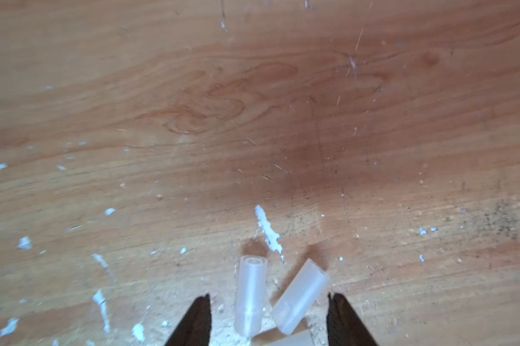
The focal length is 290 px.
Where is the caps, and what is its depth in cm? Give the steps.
Pixel: (251, 292)
Endpoints: (246, 336), (255, 256)
Size in the image = √((255 - 246)² + (336 - 256)²) = 81 px
Real size ≈ 4.3 cm
Depth = focal length · real size / size in the image = 290 · 4.3 / 81 = 15.4 cm
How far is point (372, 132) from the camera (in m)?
0.170
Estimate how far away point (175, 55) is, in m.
0.169
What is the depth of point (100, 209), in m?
0.165
